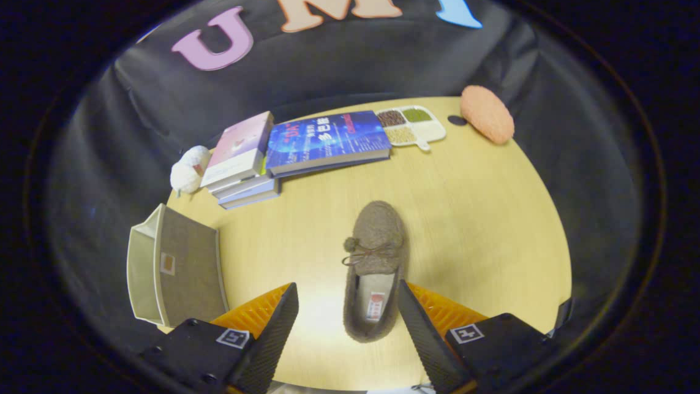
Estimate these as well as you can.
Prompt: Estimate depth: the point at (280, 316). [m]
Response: 0.091 m

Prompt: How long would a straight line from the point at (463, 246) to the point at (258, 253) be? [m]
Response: 0.396 m

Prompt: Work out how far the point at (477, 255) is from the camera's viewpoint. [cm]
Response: 29.1 cm

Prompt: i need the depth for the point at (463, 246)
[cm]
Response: 30.5 cm

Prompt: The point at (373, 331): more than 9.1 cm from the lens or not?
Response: yes

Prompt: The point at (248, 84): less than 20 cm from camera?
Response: no

